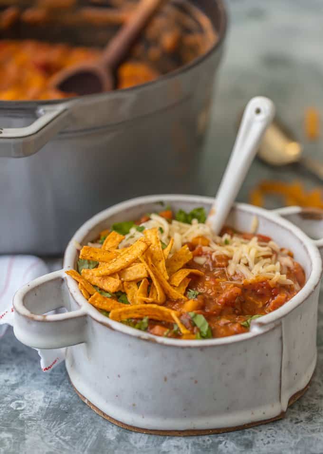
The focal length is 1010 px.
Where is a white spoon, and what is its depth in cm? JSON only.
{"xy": [241, 158], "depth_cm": 59.0}
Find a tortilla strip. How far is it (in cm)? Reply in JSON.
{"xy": [143, 313], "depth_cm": 49.7}
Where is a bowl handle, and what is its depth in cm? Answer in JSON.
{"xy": [47, 324], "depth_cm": 49.1}
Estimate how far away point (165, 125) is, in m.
0.629
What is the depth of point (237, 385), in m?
0.499
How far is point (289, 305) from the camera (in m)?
0.500
